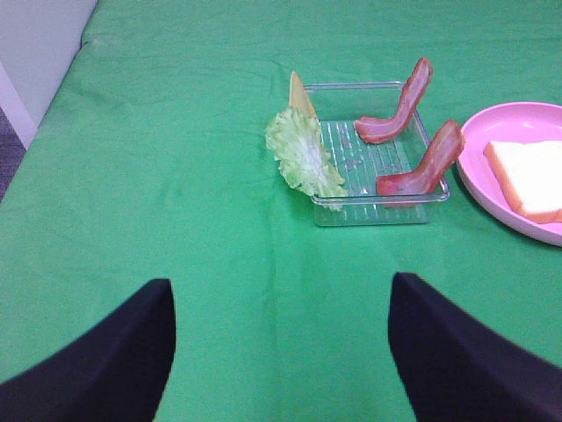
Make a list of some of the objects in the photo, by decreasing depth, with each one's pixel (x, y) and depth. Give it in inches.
1. red bacon strip: [371, 129]; 21.6 in
2. pink plate: [522, 122]; 21.3 in
3. white bread slice: [299, 98]; 19.3 in
4. white bread slice: [529, 176]; 18.2 in
5. green lettuce leaf: [293, 137]; 17.4 in
6. red bacon strip: [447, 144]; 16.6 in

